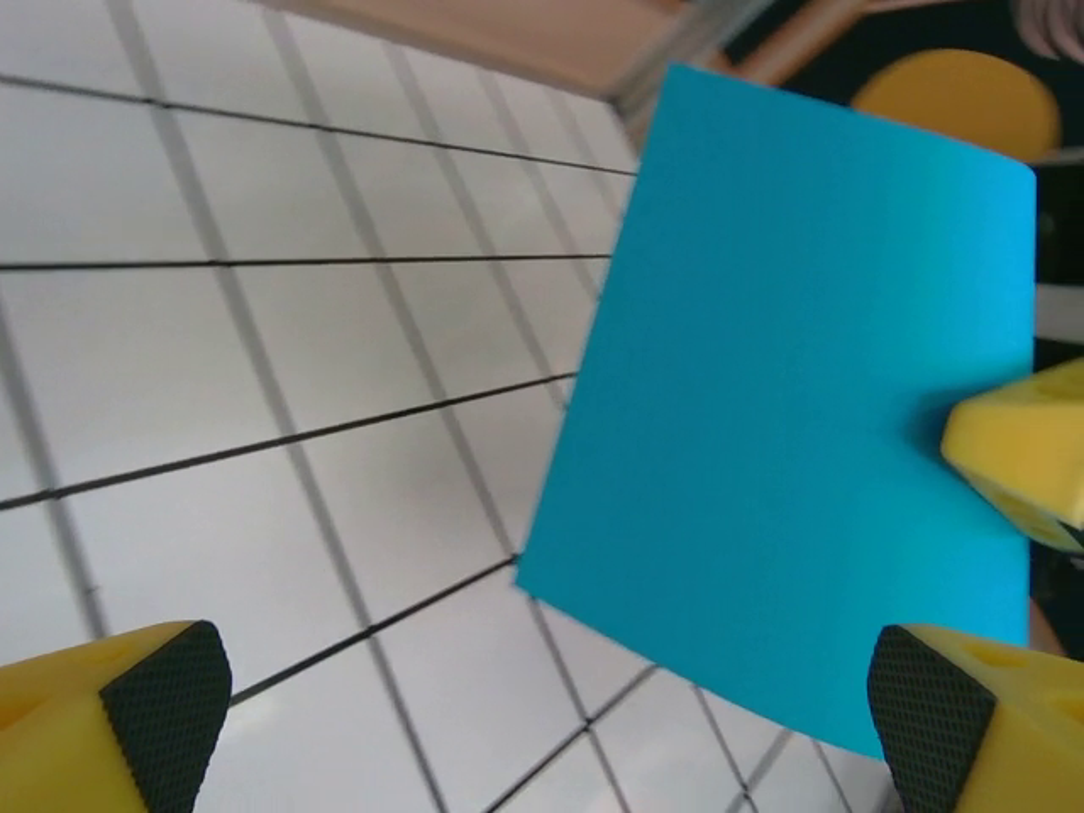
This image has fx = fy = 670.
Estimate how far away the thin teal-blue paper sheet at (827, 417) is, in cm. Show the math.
Real size ≈ 17.3 cm
Edge pixels: (741, 704), (915, 129)
Apparent size = √((915 − 741)² + (704 − 129)²) = 601 px
Depth = focal length × real size ÷ apparent size = 670 × 17.3 ÷ 601 = 19.3 cm
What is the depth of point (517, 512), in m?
0.404
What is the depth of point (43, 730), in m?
0.062
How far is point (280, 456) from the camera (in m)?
0.320
